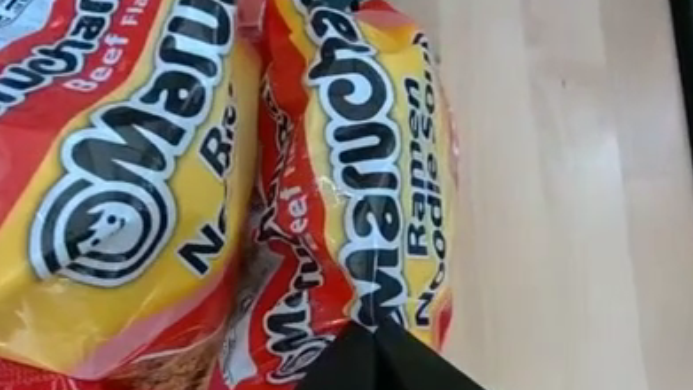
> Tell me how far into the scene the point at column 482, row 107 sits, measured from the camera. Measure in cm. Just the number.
29.4
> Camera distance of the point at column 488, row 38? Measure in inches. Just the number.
11.9
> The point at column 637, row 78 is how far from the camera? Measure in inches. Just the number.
12.7
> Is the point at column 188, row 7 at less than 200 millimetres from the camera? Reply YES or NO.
YES.
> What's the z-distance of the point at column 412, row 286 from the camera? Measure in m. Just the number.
0.111
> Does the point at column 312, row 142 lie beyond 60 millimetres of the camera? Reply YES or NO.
YES.
